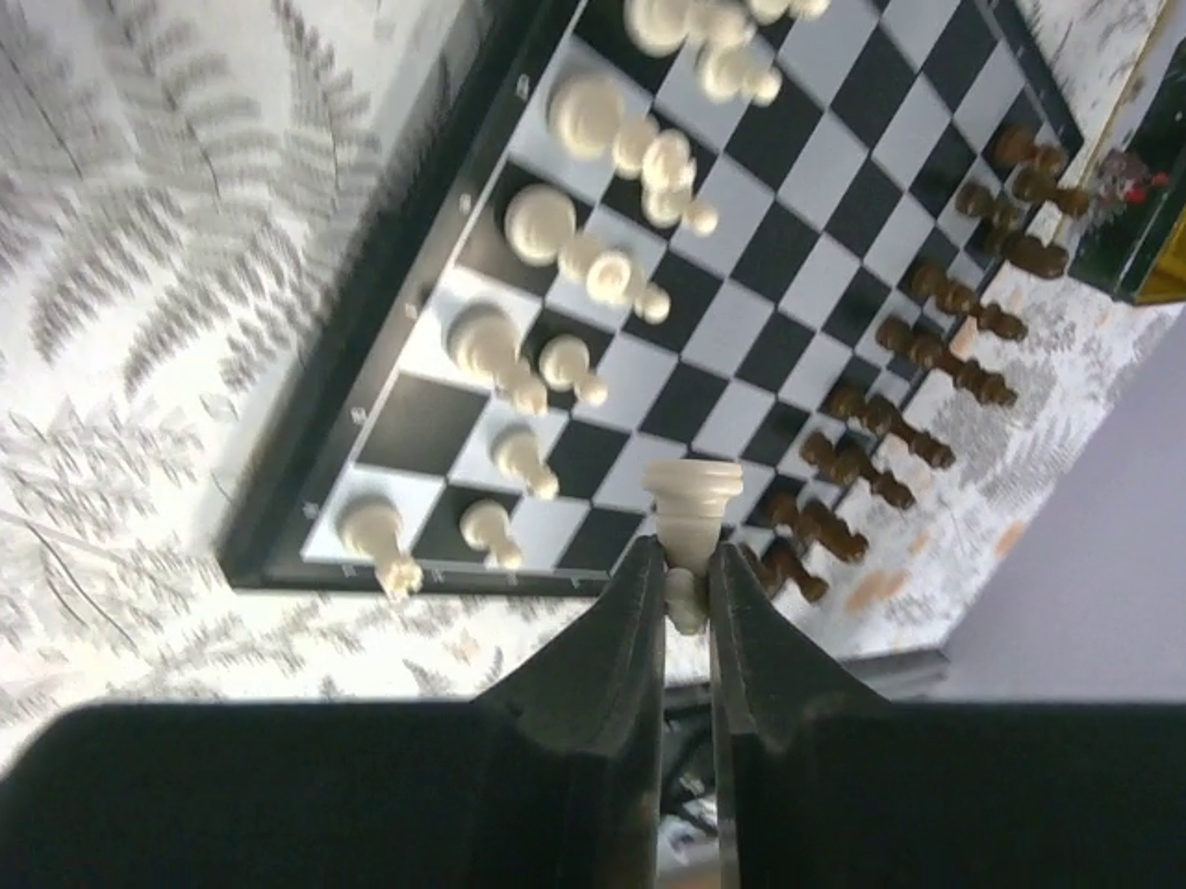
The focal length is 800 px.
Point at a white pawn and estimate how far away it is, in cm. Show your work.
Position in the image: (564, 356)
Endpoints: (554, 340), (585, 403)
Span in the image = √((585 - 554)² + (403 - 340)²) = 70 px
Actual span ≈ 2.2 cm
Depth = focal length × actual span / span in the image = 800 × 2.2 / 70 = 25.1 cm
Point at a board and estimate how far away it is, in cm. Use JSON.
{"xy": [838, 165], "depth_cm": 27.6}
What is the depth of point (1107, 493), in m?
0.74
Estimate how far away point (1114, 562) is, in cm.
72.9
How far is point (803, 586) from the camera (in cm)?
39.4
